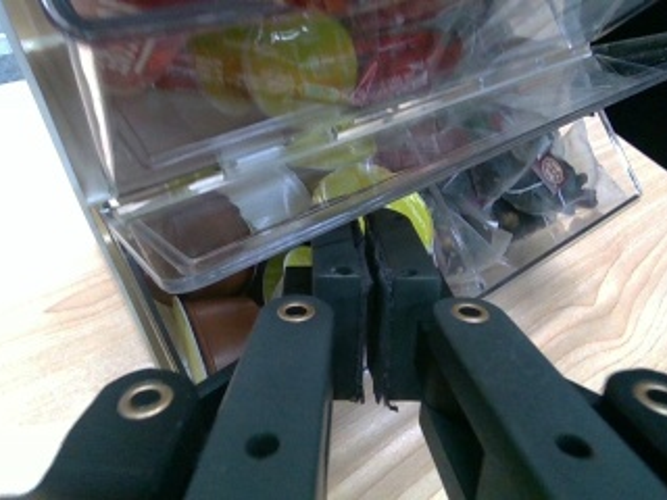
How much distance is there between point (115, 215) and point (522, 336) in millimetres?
104

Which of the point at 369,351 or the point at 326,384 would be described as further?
the point at 369,351

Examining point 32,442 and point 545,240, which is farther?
point 545,240

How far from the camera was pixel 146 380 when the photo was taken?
0.064m

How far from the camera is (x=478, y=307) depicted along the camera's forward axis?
0.260ft

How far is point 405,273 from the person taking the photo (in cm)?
8.7

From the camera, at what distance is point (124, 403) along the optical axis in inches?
2.36

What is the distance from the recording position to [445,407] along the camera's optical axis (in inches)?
3.00

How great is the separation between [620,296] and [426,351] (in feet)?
0.957

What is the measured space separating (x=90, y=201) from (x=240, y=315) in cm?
6.6

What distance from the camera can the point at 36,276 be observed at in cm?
25.4

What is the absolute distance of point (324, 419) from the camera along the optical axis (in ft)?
0.183

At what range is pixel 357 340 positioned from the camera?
0.286 ft

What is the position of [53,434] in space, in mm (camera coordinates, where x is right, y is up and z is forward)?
(-132, -87, 209)

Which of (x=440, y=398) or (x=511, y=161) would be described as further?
(x=511, y=161)

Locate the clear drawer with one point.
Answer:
(230, 259)

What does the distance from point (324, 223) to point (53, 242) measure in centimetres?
23.3

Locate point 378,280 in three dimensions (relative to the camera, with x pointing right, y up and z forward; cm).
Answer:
(0.9, -0.6, 8.9)
